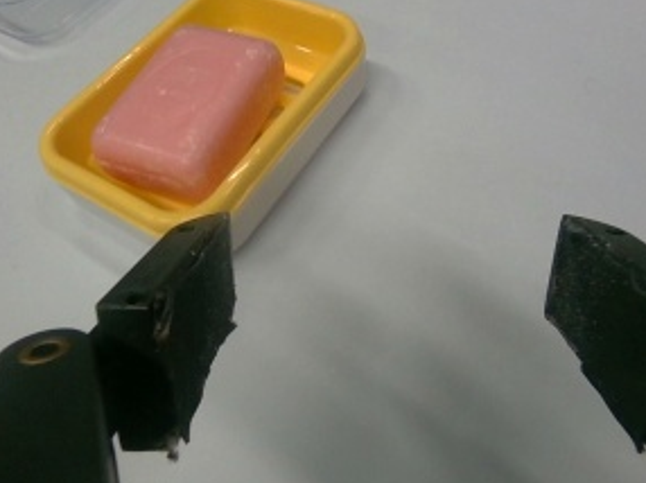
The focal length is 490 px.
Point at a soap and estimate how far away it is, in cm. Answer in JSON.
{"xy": [190, 109], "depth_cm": 18.9}
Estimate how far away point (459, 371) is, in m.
0.171
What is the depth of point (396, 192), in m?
0.212
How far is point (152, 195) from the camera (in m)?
0.192
